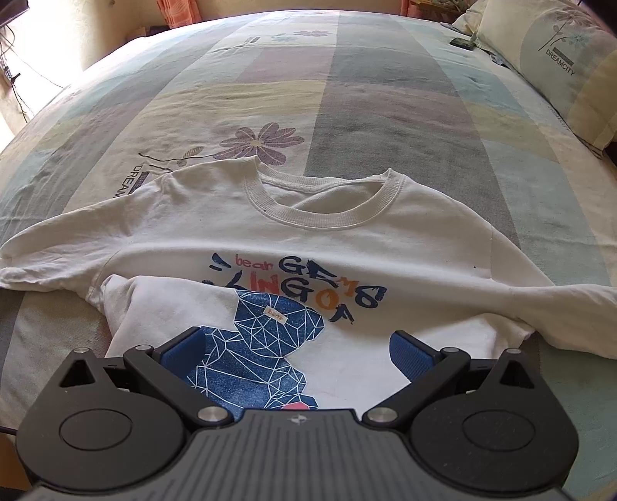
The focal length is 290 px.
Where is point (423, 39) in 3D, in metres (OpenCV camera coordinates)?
(0.386, -0.703, 0.625)

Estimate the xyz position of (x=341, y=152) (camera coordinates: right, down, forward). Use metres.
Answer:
(0.050, -0.132, 0.317)

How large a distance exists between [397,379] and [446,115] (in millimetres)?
391

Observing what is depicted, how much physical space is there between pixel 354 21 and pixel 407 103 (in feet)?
2.457

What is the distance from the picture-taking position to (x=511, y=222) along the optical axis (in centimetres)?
25.2

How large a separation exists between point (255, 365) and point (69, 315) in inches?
8.88

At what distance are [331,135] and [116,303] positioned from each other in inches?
11.96

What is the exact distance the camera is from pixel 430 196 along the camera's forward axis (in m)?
0.248

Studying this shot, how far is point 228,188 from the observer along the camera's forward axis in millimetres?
295

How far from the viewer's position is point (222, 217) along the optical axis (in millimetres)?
277

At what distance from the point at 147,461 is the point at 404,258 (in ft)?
0.764

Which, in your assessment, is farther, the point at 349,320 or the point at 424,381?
the point at 349,320

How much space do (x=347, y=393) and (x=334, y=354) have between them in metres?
0.029

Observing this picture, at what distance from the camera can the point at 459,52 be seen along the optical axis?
568 millimetres

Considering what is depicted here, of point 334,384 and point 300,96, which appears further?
point 300,96

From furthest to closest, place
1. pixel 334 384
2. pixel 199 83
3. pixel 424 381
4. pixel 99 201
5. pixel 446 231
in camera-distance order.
pixel 199 83
pixel 99 201
pixel 446 231
pixel 334 384
pixel 424 381

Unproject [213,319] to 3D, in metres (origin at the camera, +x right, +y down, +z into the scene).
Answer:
(-0.058, 0.037, 0.187)

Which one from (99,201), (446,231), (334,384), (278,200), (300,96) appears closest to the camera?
(334,384)

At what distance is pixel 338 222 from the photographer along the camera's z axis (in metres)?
0.260

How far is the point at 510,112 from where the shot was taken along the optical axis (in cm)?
37.5

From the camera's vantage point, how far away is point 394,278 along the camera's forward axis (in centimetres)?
21.5

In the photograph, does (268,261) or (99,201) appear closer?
(268,261)

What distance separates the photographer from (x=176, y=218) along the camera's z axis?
0.282 meters
